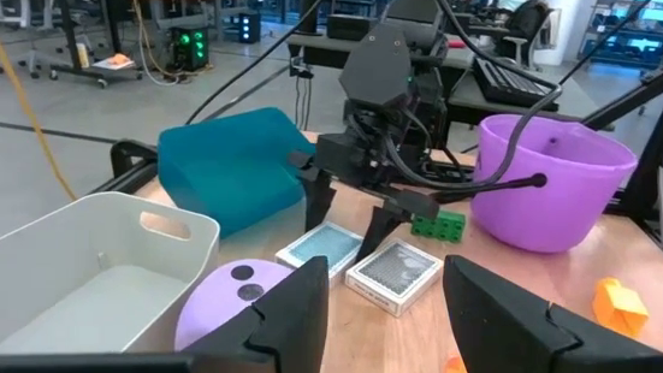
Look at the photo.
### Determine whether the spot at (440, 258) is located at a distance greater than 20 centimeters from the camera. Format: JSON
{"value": true}

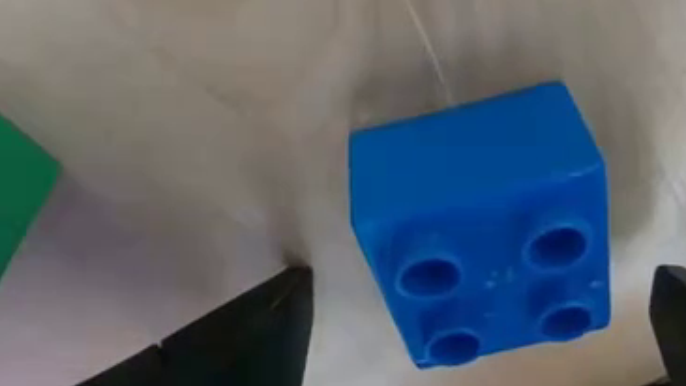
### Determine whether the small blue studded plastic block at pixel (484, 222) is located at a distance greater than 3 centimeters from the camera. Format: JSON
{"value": true}

